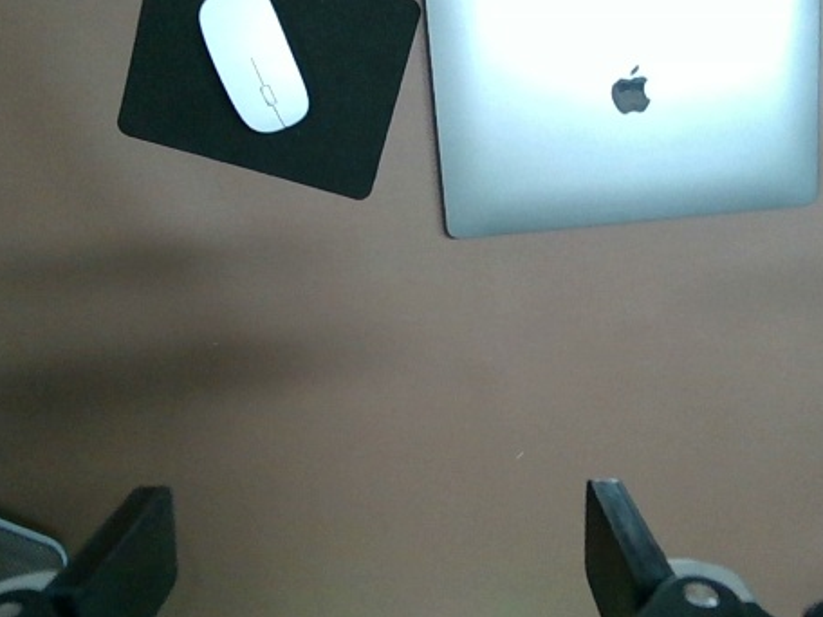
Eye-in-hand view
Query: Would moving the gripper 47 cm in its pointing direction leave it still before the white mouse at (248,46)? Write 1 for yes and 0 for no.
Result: 0
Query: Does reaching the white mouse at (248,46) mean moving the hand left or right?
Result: Left.
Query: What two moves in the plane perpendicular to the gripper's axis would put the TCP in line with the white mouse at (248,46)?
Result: 12.4 cm to the left, then 17.1 cm up.
